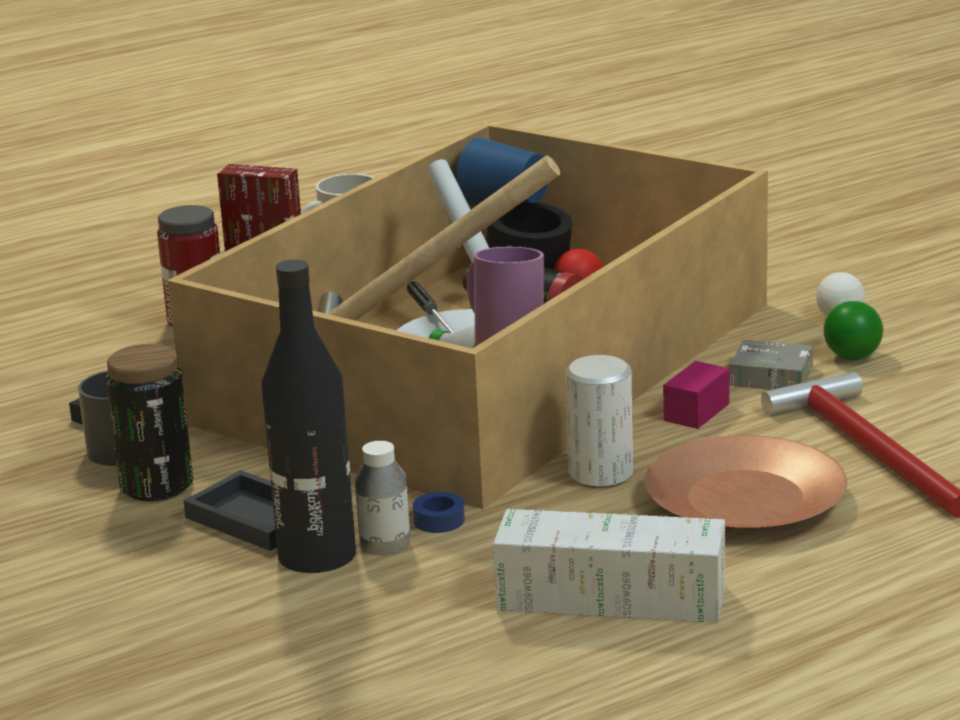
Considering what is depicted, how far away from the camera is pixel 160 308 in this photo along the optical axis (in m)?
2.731

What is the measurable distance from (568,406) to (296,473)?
31.0cm

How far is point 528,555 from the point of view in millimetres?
1999

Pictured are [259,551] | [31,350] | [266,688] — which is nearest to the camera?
[266,688]

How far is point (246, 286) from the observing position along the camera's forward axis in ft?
8.042

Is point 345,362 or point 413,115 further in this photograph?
point 413,115

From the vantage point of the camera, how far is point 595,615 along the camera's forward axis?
201.1 centimetres

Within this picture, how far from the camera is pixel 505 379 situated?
219.6 centimetres

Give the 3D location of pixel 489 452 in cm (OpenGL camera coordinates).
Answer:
(0.9, -9.2, -219.9)

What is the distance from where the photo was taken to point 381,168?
3.174 m

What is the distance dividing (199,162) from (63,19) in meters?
0.907

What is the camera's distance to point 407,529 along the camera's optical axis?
2140 millimetres

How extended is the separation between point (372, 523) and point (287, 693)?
0.822ft

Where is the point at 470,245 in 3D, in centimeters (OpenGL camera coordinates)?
(-1.1, 13.0, -251.6)

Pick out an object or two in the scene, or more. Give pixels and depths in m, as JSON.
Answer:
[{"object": "bottle", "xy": [306, 437], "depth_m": 2.049}, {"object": "mug", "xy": [503, 288], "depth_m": 2.278}]

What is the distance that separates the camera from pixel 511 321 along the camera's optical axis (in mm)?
2287

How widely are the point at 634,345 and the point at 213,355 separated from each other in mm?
455

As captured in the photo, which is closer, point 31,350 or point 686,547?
point 686,547
